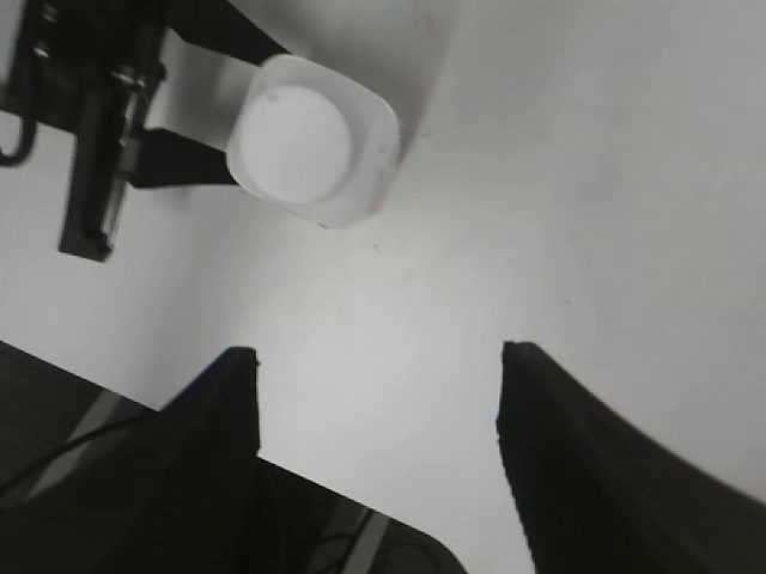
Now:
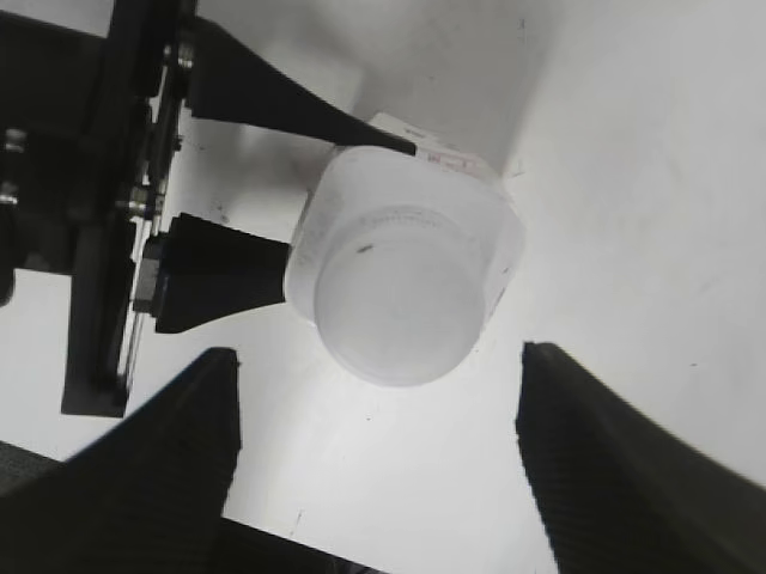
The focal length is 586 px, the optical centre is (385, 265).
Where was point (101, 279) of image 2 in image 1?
[97, 137]
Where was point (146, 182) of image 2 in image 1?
[133, 65]
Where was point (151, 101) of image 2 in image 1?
[145, 24]
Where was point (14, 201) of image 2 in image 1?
[46, 55]
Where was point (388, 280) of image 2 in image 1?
[290, 112]
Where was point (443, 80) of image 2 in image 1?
[373, 50]
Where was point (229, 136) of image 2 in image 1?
[208, 90]
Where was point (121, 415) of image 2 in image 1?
[102, 262]
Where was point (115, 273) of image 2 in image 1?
[108, 142]
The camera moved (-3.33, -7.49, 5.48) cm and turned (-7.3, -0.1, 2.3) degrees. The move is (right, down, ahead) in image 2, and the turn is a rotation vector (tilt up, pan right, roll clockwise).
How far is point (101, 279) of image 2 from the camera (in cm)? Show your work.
In image 1: (97, 137)
Lens distortion: small
With the camera's turn undone = (97, 137) rotated by (7.3, 0.1, -2.3) degrees = (81, 69)
Shift in y = 69 - 279 = -210 px
Pixels from centre = 69 - 265 = -196 px
Depth = (focal length × move down - pixels from centre × move ahead) / shift = (586 × (-7.49) - (-196) × 5.48) / (-210) = (-4389.14 - (-1074.08)) / (-210) = -3315.06 / (-210) = 15.8 cm
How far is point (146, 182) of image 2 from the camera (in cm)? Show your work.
In image 1: (133, 65)
Lens distortion: small
With the camera's turn undone = (133, 65) rotated by (7.3, 0.1, -2.3) degrees = (111, -11)
Shift in y = -11 - 182 = -193 px
Pixels from centre = -11 - 265 = -276 px
Depth = (focal length × move down - pixels from centre × move ahead) / shift = (586 × (-7.49) - (-276) × 5.48) / (-193) = (-4389.14 - (-1512.48)) / (-193) = -2876.66 / (-193) = 14.9 cm
